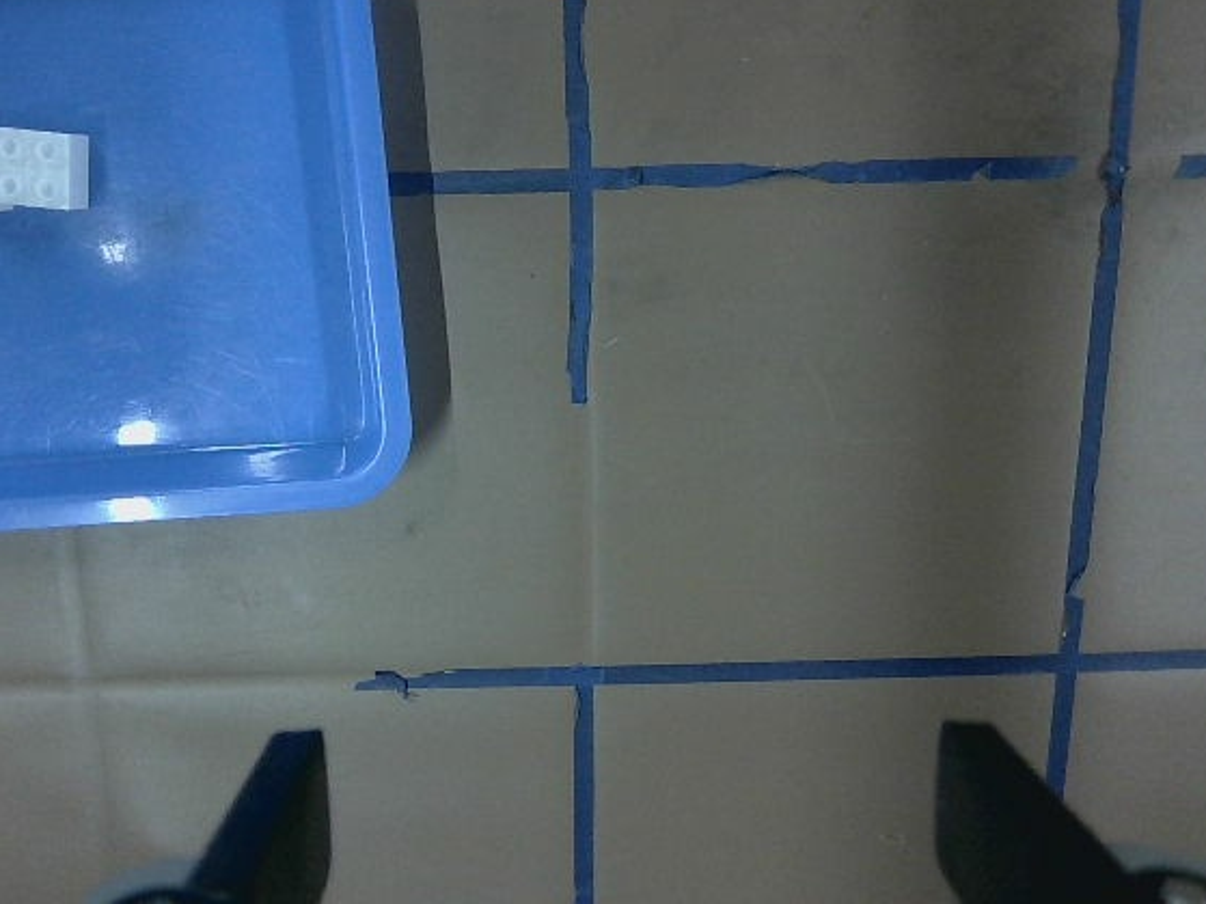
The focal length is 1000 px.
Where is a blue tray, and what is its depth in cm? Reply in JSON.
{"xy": [182, 348], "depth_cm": 45.4}
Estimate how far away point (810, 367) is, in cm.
46.1
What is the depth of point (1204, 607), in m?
0.49
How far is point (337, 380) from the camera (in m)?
0.46
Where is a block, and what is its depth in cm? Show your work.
Position in the image: (42, 165)
Opposite edges: (40, 132), (40, 208)
Size in the image = 208 − 132 = 76 px
True size ≈ 3.1 cm
Depth = focal length × true size ÷ size in the image = 1000 × 3.1 ÷ 76 = 40.8 cm
